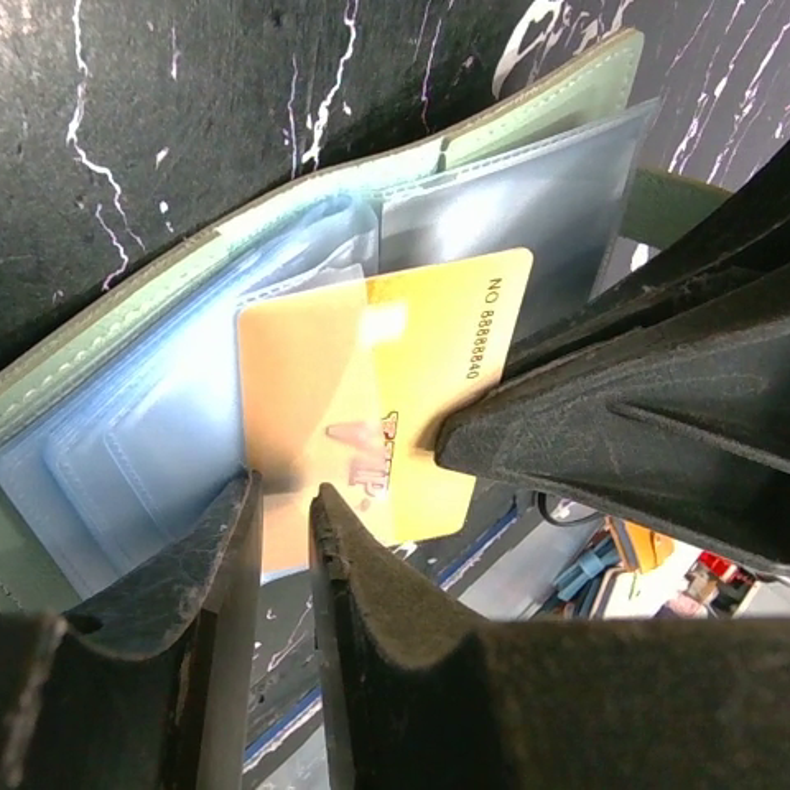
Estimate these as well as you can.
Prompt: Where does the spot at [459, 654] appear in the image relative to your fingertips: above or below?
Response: In the image, the spot at [459, 654] is below the fingertips.

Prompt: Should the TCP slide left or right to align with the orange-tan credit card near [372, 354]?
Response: That's right.

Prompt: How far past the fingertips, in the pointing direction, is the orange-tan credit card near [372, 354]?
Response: About 11 mm.

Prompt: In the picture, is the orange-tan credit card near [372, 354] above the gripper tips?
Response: Yes.

